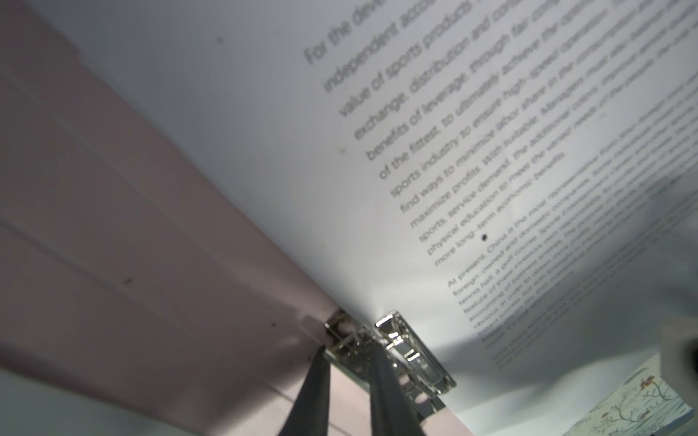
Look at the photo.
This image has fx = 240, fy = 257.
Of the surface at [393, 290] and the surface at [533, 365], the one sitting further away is the surface at [533, 365].
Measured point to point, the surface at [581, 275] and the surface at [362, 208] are 12 cm apart.
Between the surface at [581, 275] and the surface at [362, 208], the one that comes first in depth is the surface at [362, 208].
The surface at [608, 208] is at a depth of 11 cm.
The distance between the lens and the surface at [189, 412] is 9 cm.
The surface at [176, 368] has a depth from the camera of 8 cm.
